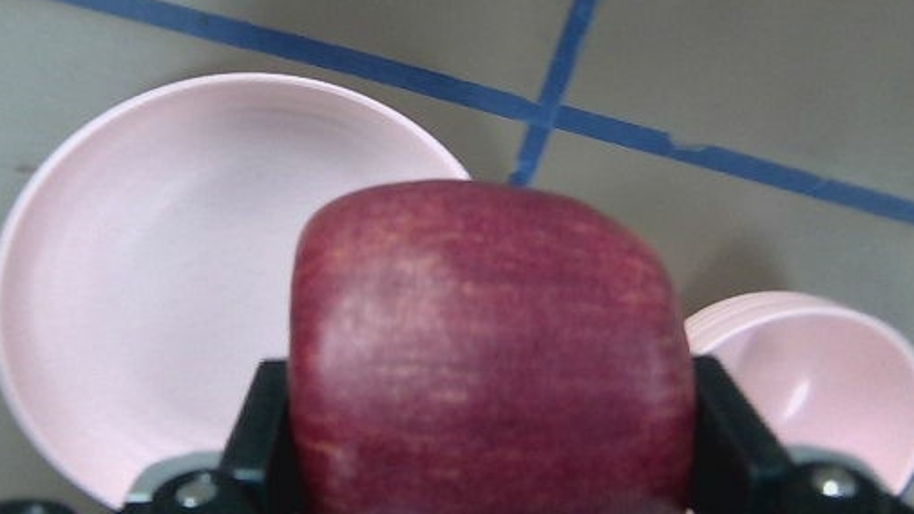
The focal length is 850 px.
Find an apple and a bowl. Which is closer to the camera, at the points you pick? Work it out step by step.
Apple: at (493, 409), depth ≈ 12.3 cm
Bowl: at (140, 277), depth ≈ 34.4 cm
Depths: 12.3 < 34.4
Closer to the camera: apple
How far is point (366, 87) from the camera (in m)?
0.33
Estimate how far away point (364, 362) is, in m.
0.12
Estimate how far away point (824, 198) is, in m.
0.36
